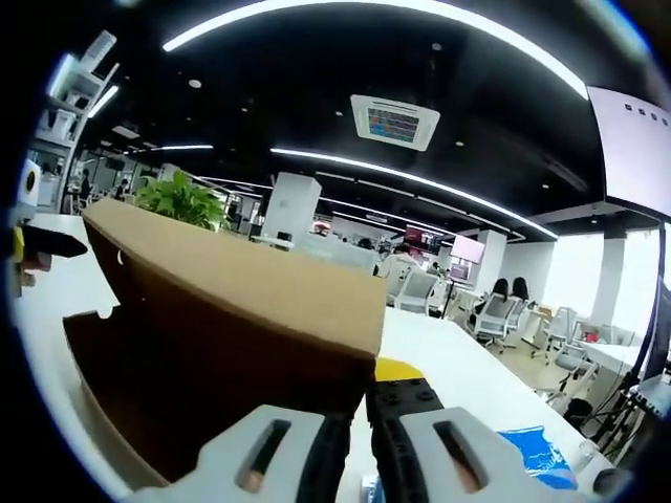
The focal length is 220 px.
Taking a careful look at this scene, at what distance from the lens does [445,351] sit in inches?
23.10

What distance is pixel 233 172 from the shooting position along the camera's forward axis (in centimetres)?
428.7

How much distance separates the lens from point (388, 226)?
456.8cm

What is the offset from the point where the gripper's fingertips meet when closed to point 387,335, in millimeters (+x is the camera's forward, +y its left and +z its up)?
(511, -93, -192)

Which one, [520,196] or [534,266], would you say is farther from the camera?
[534,266]

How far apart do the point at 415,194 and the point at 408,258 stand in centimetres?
204.4

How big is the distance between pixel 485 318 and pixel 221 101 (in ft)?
15.947

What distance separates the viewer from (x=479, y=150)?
2.444 meters

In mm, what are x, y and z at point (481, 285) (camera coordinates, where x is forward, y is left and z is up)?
(4619, -3075, -732)

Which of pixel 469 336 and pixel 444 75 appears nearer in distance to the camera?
pixel 469 336

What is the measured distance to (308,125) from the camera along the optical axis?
2.883 m

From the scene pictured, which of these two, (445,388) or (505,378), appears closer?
(445,388)

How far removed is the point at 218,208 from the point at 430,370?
0.789 metres

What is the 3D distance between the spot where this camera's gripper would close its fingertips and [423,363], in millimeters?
452

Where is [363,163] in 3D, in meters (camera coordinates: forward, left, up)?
(3.743, -0.182, 1.641)

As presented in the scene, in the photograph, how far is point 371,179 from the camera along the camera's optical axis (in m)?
4.243

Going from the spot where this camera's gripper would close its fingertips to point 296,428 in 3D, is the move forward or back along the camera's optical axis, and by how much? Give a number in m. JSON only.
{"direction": "back", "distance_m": 0.079}

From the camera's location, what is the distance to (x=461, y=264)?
3.331 meters

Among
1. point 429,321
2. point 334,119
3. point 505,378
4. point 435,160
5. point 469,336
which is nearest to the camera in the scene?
point 505,378

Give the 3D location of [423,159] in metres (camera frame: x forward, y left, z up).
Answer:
(3.233, -1.135, 1.550)

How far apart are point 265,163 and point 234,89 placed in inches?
93.56

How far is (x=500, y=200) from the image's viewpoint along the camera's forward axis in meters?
3.670

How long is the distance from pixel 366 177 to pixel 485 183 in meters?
2.326

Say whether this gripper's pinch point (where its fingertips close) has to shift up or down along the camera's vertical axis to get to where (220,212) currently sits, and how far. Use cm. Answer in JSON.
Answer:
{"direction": "up", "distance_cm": 19.9}

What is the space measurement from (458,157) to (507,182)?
107.7 cm

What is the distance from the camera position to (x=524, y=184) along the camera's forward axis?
2756mm

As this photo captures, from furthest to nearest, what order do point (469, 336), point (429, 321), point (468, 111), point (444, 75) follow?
point (468, 111), point (444, 75), point (429, 321), point (469, 336)
